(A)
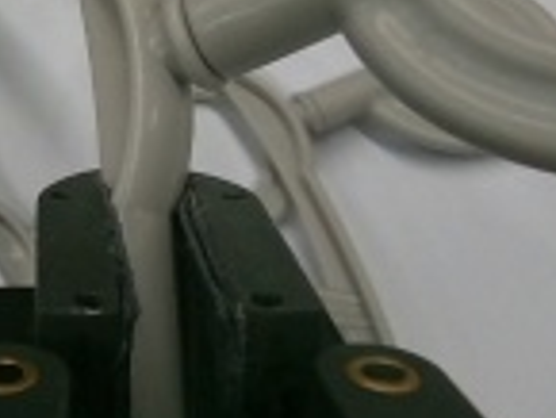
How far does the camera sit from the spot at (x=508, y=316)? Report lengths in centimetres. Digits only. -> 22.7
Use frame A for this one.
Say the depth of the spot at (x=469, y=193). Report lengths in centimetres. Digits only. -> 24.3
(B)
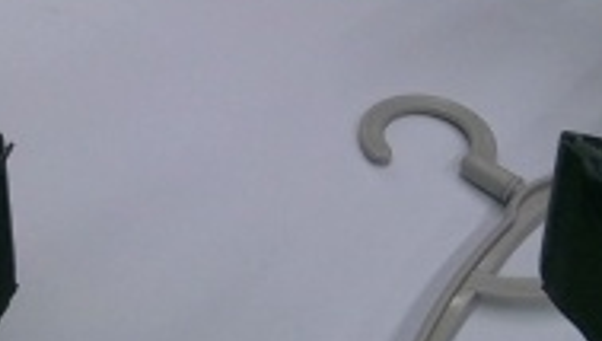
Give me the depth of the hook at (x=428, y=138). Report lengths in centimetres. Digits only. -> 35.2
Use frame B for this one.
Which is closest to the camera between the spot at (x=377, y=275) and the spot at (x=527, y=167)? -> spot at (x=377, y=275)
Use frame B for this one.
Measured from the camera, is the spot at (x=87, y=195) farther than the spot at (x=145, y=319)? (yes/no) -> yes
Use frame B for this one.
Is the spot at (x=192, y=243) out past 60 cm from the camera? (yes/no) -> no
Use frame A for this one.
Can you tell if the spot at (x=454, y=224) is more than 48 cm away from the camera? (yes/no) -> no
